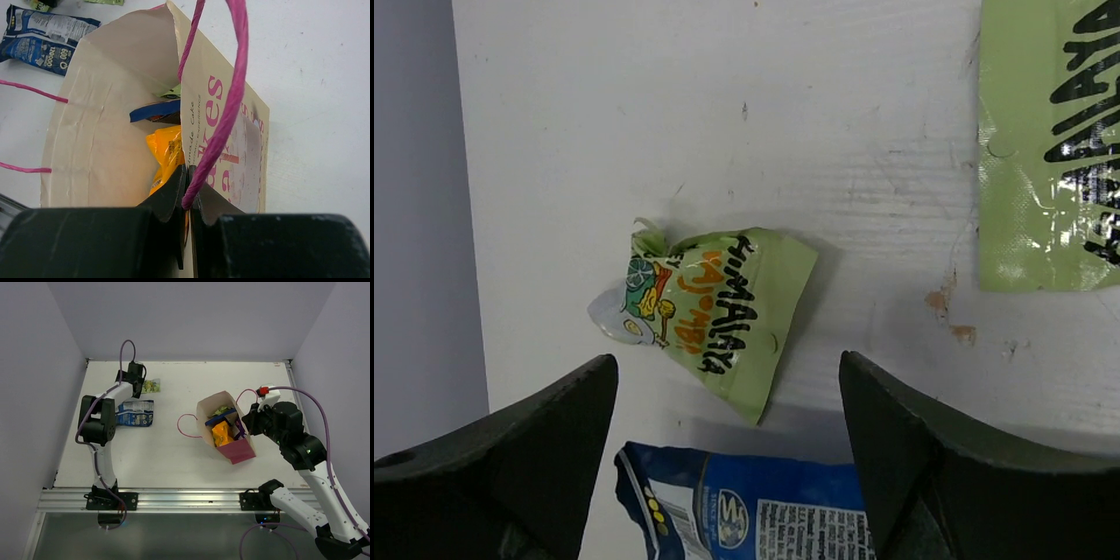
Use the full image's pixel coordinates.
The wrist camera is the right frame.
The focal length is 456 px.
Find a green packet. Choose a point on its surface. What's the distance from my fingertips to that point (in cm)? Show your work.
Where the fingertips would meet: pixel (729, 358), depth ~ 14.8 cm
Green packet: pixel (718, 313), depth ~ 19.3 cm
Ahead = object depth - fingertip depth = 19.3 - 14.8 = 4.5 cm
Right of the fingertips ~ -0.7 cm
Down from the fingertips ~ -1.2 cm
Straight-line distance = sqrt(ahead**2 + right**2 + down**2) = sqrt(4.5**2 + (-0.7)**2 + (-1.2)**2) = 4.7 cm
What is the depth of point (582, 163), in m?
0.241
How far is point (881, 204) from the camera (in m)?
0.164
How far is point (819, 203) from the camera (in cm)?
17.6
